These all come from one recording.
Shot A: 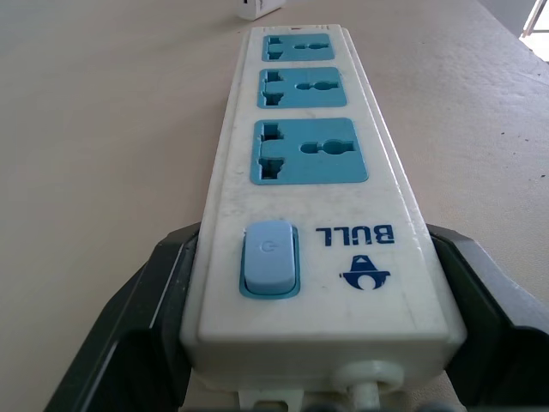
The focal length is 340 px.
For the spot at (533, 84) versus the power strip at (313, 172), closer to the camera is the power strip at (313, 172).
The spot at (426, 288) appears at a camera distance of 6.8 cm.
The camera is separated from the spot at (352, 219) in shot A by 8.1 cm.
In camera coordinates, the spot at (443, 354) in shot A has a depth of 6.6 cm.
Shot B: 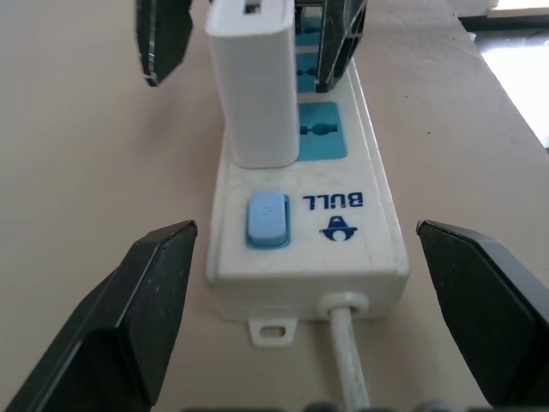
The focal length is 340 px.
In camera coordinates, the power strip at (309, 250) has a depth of 9.7 cm.
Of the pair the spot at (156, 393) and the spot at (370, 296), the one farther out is the spot at (370, 296).
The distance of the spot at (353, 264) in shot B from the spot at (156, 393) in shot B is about 5.7 cm.
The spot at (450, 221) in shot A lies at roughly 12.4 cm from the camera.
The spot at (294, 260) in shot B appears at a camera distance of 9.5 cm.
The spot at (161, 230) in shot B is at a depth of 9.4 cm.
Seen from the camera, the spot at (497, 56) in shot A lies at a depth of 23.1 cm.
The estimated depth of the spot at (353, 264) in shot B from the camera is 9.4 cm.
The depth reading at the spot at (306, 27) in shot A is 17.4 cm.
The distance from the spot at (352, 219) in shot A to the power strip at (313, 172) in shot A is 1.9 cm.
